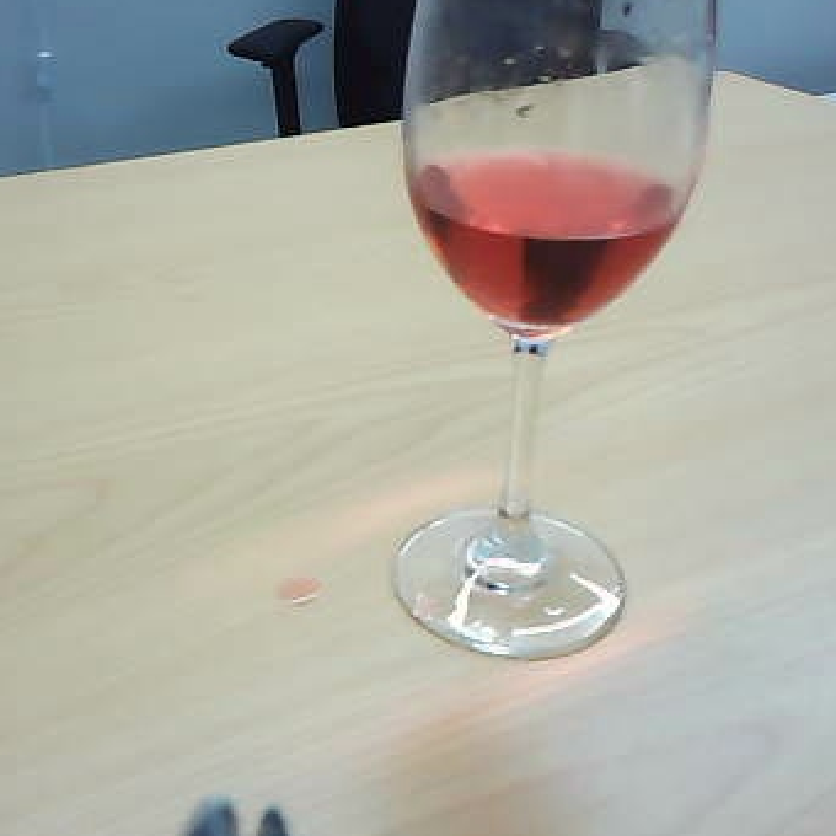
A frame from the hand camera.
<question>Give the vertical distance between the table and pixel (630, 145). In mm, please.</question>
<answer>Relative to the table, the height of pixel (630, 145) is 156 mm.</answer>
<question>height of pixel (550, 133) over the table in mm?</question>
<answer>Measured up from the table, pixel (550, 133) is at 159 mm.</answer>
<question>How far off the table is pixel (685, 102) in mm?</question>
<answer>Measured up from the table, pixel (685, 102) is at 164 mm.</answer>
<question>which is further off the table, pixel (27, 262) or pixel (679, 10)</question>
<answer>Of pixel (27, 262) and pixel (679, 10), pixel (679, 10) is higher.</answer>
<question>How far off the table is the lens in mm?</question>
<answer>The camera is 230 mm above the table.</answer>
